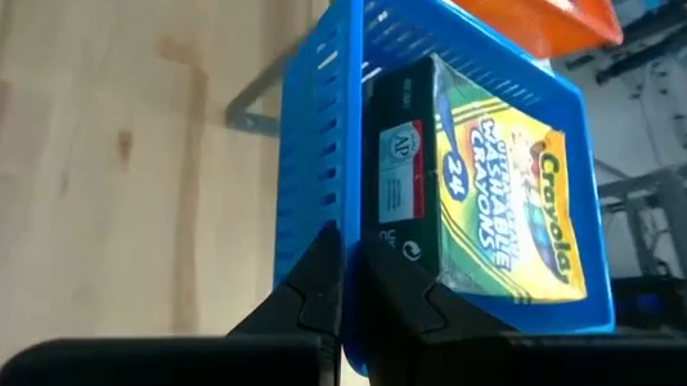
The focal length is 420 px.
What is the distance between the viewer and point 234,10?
0.326 metres

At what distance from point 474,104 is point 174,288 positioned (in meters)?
0.195

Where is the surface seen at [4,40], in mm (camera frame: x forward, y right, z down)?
(215, -186, -84)

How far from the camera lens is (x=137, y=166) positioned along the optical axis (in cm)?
24.8

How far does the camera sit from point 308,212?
124 mm

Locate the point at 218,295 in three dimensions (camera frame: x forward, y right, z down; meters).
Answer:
(0.263, -0.080, 0.065)

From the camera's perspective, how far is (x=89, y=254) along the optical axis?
0.721 ft

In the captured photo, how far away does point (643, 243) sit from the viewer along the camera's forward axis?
2.747 m

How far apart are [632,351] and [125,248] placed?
24.7 cm

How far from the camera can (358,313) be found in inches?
3.81

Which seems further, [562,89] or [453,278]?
[562,89]

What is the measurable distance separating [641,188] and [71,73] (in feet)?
11.107

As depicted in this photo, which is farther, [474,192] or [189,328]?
[189,328]

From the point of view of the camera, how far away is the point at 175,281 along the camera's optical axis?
24.7 cm

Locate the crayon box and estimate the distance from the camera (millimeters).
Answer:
(492, 191), 154 millimeters

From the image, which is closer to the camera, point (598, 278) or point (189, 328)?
point (598, 278)

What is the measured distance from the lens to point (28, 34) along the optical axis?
0.223 m

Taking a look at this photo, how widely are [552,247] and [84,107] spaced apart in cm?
25.4
